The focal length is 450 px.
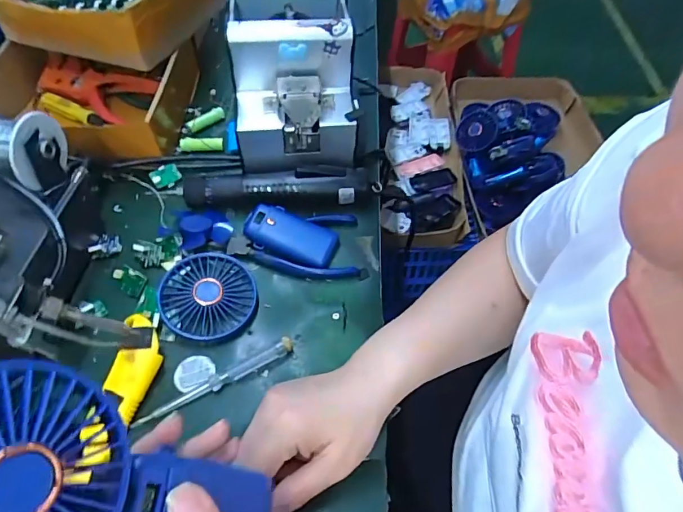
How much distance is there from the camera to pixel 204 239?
439 millimetres

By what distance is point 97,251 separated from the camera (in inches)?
17.29

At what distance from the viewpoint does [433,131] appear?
101.6 cm

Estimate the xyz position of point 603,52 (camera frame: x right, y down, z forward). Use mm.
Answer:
(910, -705, 1567)

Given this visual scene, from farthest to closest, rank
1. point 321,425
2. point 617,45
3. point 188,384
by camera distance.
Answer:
point 617,45 → point 188,384 → point 321,425

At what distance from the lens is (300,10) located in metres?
0.492

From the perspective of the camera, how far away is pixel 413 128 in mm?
1026

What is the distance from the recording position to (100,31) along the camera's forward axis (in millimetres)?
480

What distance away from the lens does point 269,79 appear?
0.468 meters

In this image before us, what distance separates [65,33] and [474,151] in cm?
69.9

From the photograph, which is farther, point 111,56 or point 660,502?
point 111,56

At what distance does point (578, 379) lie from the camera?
0.880 feet

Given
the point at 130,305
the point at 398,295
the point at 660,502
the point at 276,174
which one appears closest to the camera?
the point at 660,502

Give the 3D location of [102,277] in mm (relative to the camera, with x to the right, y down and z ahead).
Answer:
(-233, 21, 440)

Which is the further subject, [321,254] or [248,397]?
[321,254]

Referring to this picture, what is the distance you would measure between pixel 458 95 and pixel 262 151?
76.8cm

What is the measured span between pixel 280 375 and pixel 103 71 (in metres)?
0.467

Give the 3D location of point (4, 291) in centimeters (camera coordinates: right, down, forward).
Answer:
(-19.4, 2.0, 26.0)

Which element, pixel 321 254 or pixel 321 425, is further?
pixel 321 254

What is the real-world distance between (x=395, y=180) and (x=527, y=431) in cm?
69.2

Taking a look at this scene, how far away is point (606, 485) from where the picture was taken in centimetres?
23.9

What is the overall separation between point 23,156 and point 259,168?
0.208 metres

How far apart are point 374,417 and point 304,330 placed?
4.41 inches
